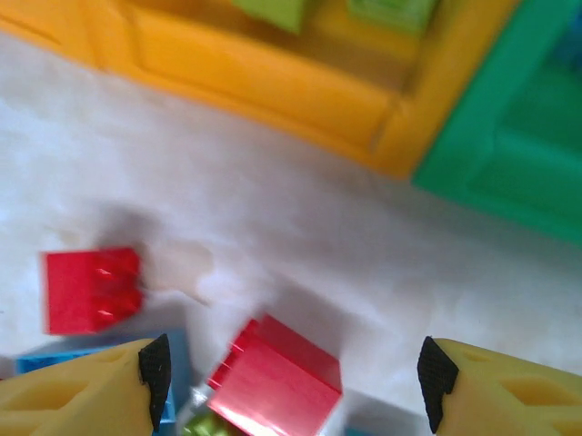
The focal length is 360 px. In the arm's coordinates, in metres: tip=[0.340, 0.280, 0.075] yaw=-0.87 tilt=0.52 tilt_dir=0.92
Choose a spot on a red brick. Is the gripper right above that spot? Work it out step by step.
Red brick: at (278, 372)
Spot straight below the gripper: (309, 310)
Offset right in the image ≈ -0.009 m
Offset up in the image ≈ -0.016 m
Image right, in the arm's axes = (cos(yaw), sin(yaw)) = (cos(-0.87), sin(-0.87)) = (0.645, -0.764)
Image up, in the arm's axes = (-sin(yaw), cos(yaw)) = (0.764, 0.645)
Move = offset right · image right + offset up · image up = -0.009 · (0.645, -0.764) + (-0.016) · (0.764, 0.645) = (-0.018, -0.003) m
Goal = tip + move = (0.340, 0.280) + (-0.018, -0.003) = (0.322, 0.277) m
Length of the move = √((-0.018)² + (-0.003)²) = 0.018 m
Lined up (within 0.02 m)? 0.018 < 0.02, so yes
